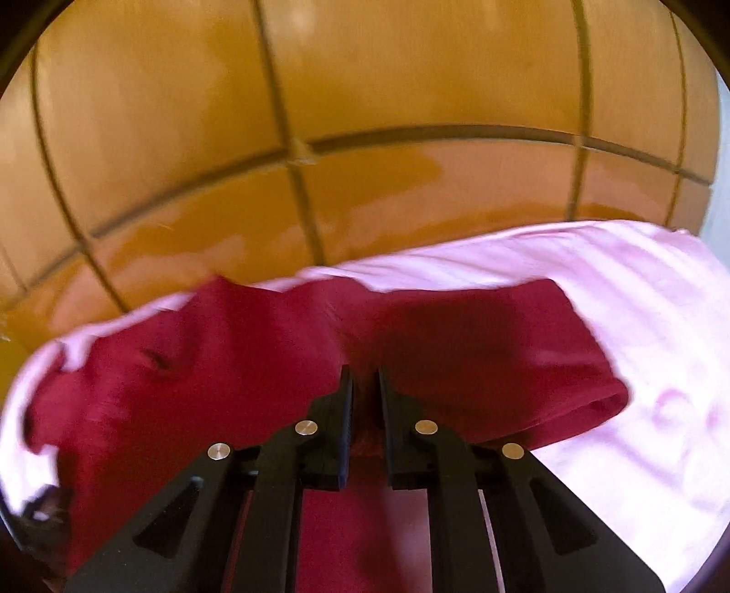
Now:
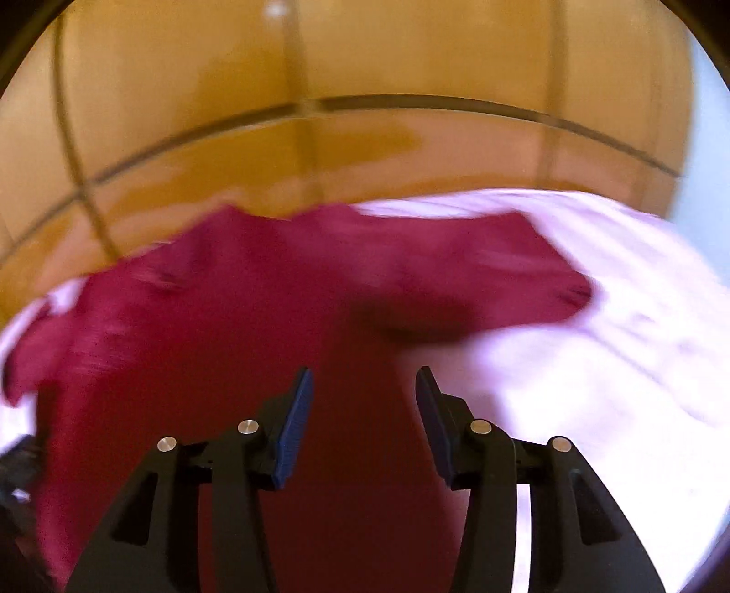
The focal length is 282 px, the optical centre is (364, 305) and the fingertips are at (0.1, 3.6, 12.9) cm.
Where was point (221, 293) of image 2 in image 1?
[215, 377]
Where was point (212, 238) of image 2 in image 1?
[202, 316]
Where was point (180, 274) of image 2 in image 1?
[172, 358]
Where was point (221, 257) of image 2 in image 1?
[212, 338]
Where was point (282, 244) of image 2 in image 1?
[277, 320]
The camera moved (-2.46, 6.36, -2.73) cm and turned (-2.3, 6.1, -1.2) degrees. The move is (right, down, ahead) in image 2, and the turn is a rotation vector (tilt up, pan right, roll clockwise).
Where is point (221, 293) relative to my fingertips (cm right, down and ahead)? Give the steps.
Match in image 1: (215, 377)
Lens distortion: too large to triangulate
Depth by eye ≈ 20.6 cm
Right of the camera ≈ -11.6 cm
Down from the camera ≈ -1.0 cm
From the fingertips = (right, down, depth) - fingertips = (-11.6, -1.0, 20.6) - (0.1, 3.6, 12.9) = (-11.7, -4.6, 7.7) cm
Between the fingers? no
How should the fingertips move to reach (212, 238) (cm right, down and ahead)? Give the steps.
Match in image 1: (202, 316)
Lens distortion: too large to triangulate
Depth by eye ≈ 24.9 cm
Right of the camera ≈ -15.3 cm
Down from the camera ≈ -6.8 cm
From the fingertips = (right, down, depth) - fingertips = (-15.3, -6.8, 24.9) - (0.1, 3.6, 12.9) = (-15.4, -10.4, 12.0) cm
Between the fingers? no
